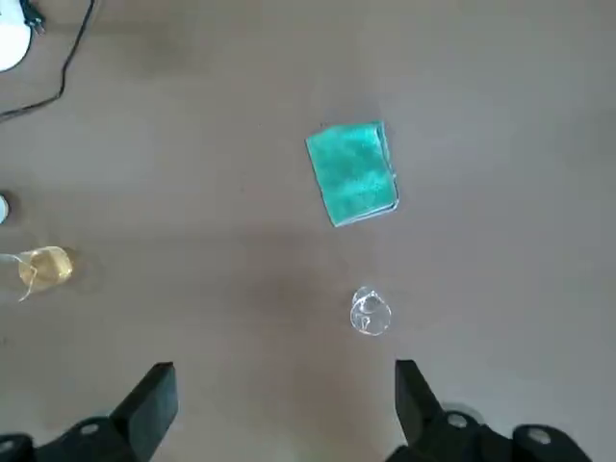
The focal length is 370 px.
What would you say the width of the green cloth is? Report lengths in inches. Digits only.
4.7
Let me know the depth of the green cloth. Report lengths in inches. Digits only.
22.6
